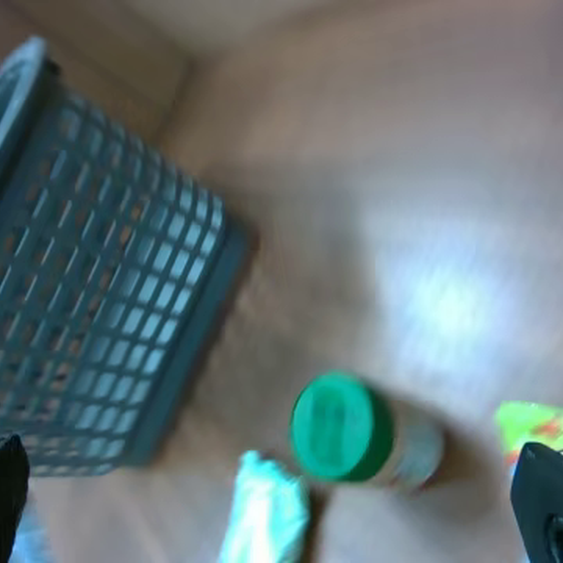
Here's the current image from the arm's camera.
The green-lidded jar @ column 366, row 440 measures 0.054 m across.
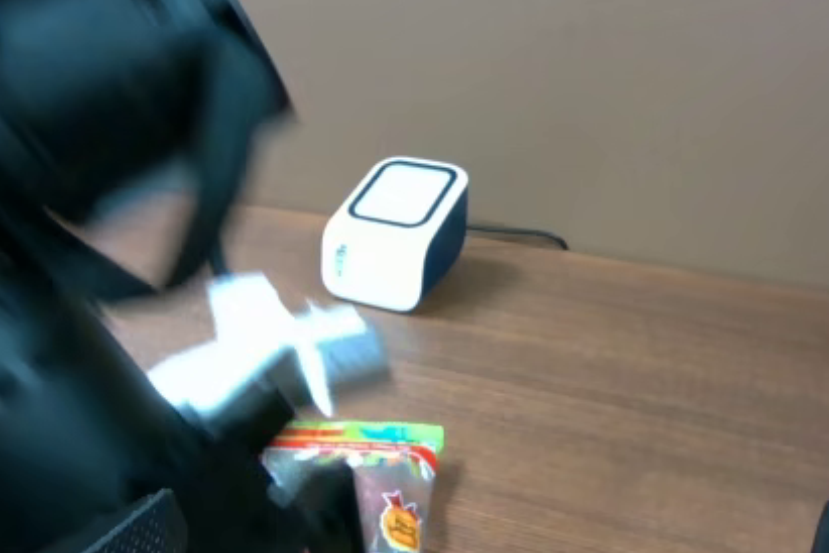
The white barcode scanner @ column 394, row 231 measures 0.108 m across.
